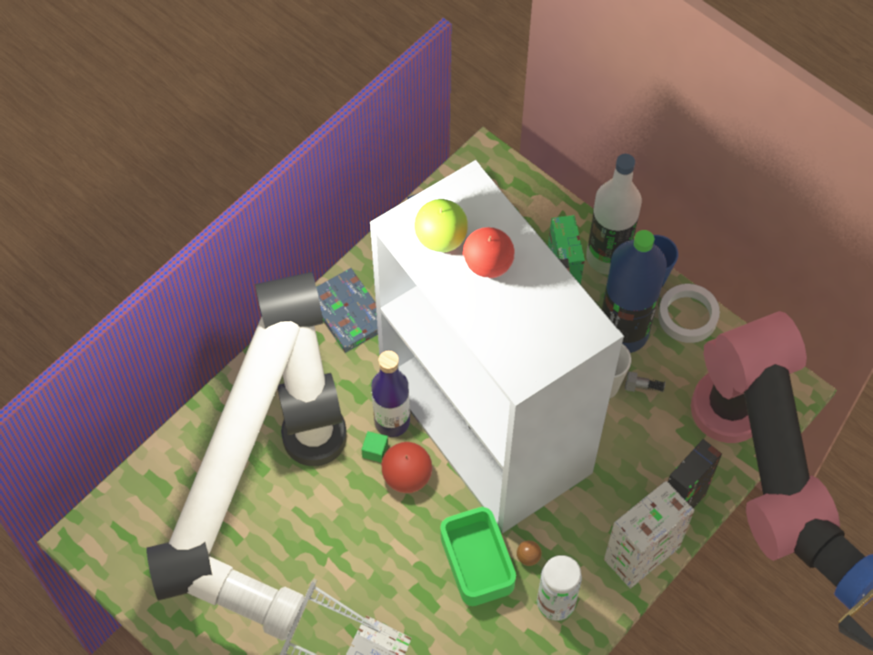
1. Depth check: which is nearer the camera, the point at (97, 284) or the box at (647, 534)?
The box at (647, 534)
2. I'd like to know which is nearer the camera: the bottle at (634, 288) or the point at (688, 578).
The bottle at (634, 288)
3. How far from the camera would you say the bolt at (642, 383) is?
~9.0 feet
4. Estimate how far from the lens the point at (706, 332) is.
~9.1 feet
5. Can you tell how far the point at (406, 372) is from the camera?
~9.0 feet
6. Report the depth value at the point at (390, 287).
~8.2 feet
